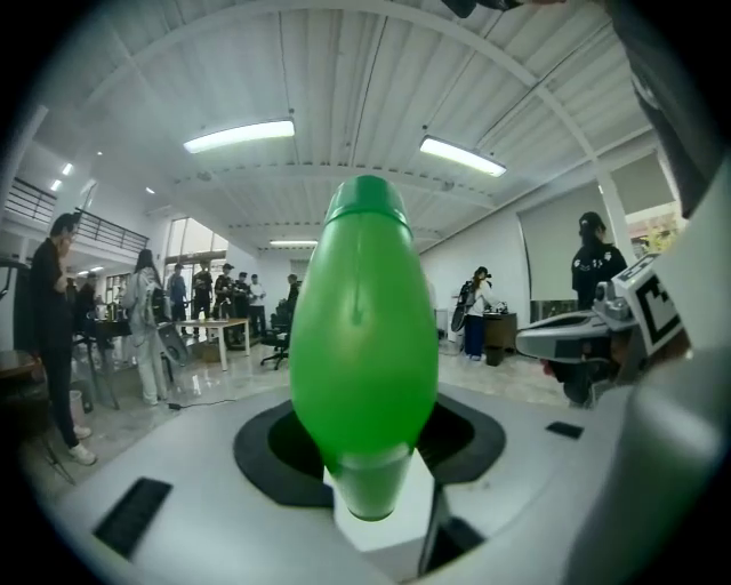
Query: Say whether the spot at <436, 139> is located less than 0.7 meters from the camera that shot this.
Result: No.
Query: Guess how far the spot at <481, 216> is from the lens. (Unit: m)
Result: About 3.06 meters.
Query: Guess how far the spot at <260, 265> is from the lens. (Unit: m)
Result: About 4.64 meters.
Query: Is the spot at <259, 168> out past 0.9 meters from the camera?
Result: Yes.
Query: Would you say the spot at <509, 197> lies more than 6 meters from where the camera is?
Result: No.
